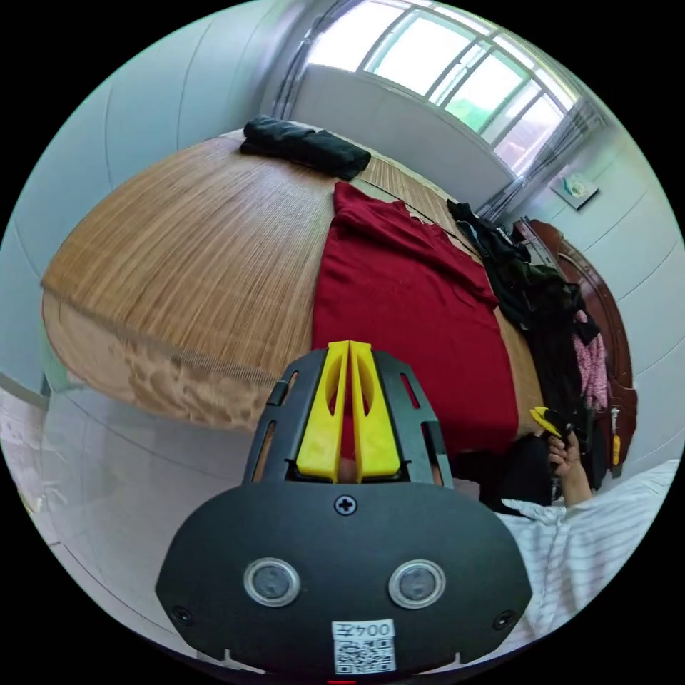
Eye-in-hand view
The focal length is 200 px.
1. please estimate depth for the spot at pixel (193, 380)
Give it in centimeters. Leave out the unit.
18.8
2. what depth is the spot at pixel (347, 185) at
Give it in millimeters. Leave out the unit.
445
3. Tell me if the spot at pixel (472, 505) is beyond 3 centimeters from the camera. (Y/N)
Y.
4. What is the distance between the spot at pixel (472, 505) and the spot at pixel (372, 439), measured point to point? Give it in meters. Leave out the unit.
0.042
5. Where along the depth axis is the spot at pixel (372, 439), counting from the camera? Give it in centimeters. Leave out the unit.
7.0
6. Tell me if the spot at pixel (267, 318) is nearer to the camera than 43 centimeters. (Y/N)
Y.
